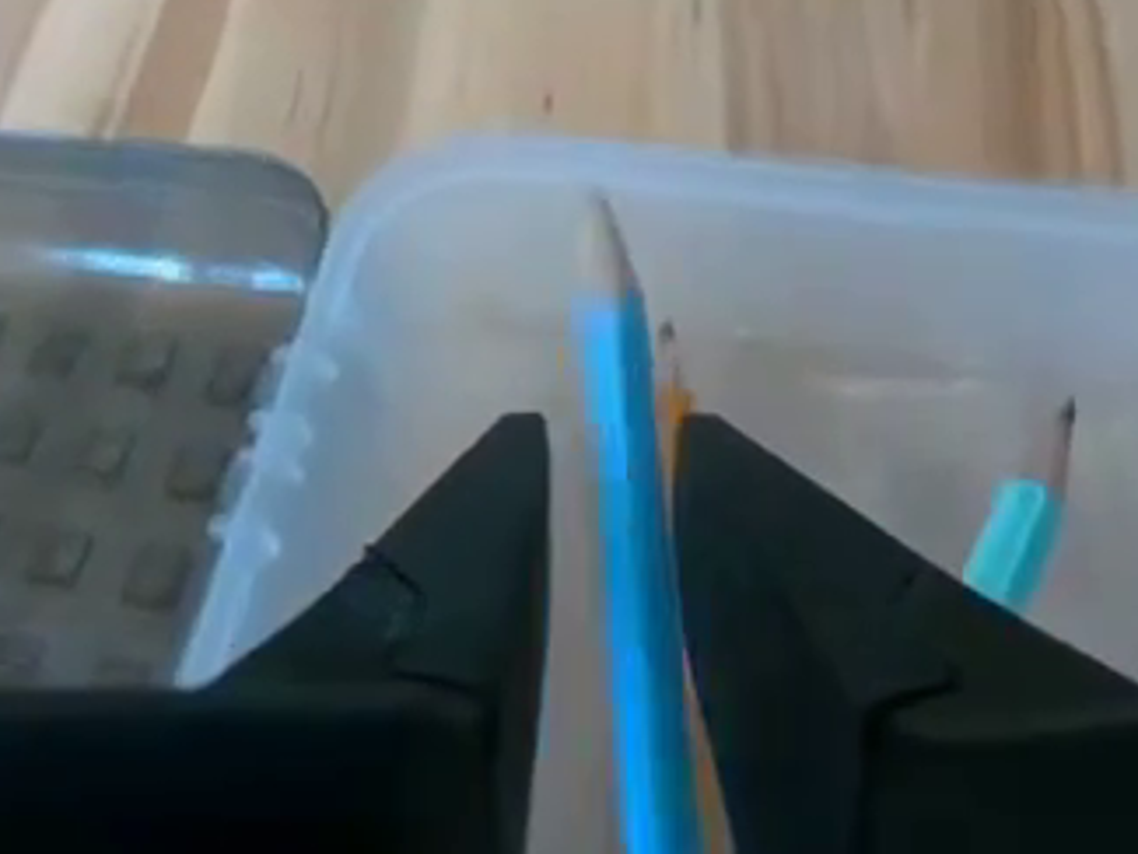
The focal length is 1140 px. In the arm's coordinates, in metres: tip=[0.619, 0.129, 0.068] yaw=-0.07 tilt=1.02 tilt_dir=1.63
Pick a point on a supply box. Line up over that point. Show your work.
Supply box: at (901, 306)
Where the gripper would land: (682, 662)
Gap right in the picture ≈ 0.037 m
Gap up in the picture ≈ 0.048 m
Picture right, in the arm's axes = (cos(yaw), sin(yaw)) = (cos(-0.07), sin(-0.07)) = (0.998, -0.070)
Picture up, in the arm's axes = (-sin(yaw), cos(yaw)) = (0.070, 0.998)
Move = gap right · picture right + gap up · picture up = 0.037 · (0.998, -0.070) + 0.048 · (0.070, 0.998) = (0.040, 0.045) m
New position = tip + move = (0.619, 0.129) + (0.040, 0.045) = (0.659, 0.174) m
Length of the move = √(0.040² + 0.045²) = 0.060 m
Lined up before moving (within 0.02 m)? 0.060 ≥ 0.02, so no
